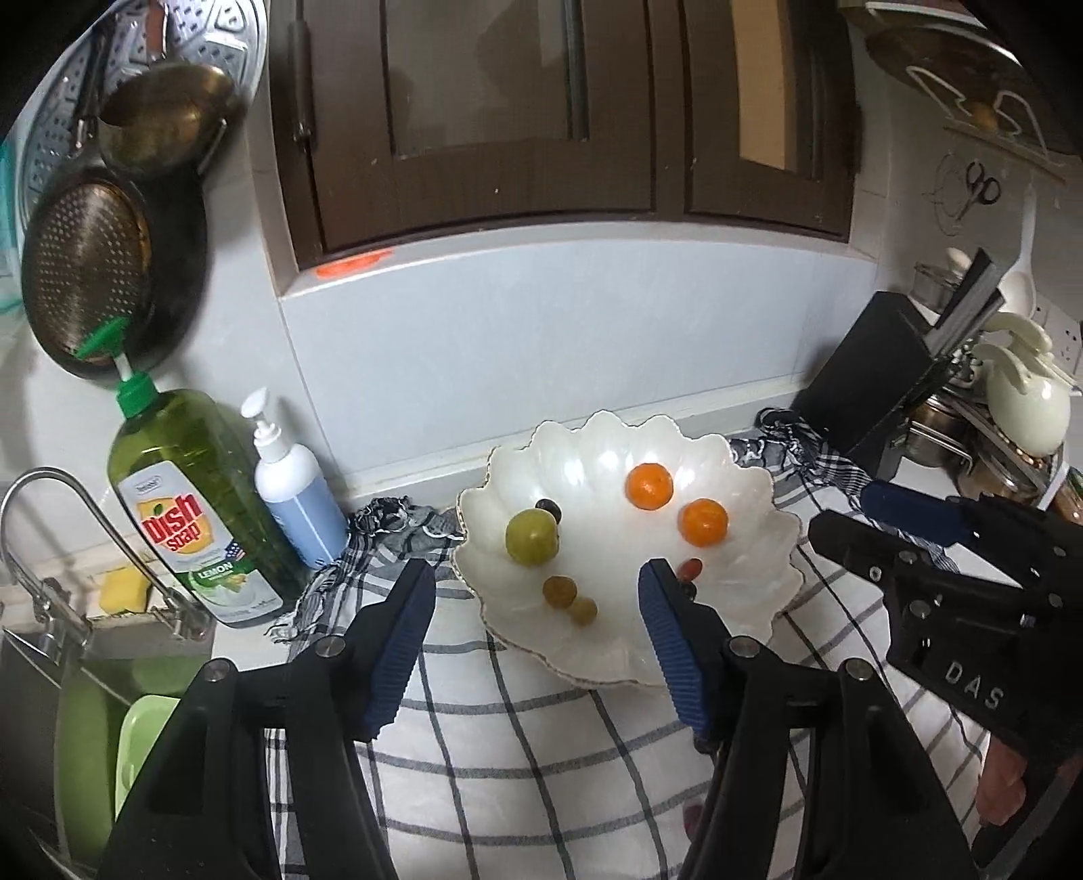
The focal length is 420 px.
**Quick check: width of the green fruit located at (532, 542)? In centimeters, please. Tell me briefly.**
Probably around 4.4 cm.

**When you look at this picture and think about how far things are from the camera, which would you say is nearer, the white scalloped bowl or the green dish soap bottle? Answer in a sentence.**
The green dish soap bottle is nearer.

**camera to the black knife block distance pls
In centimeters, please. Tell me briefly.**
34.4 cm from the camera.

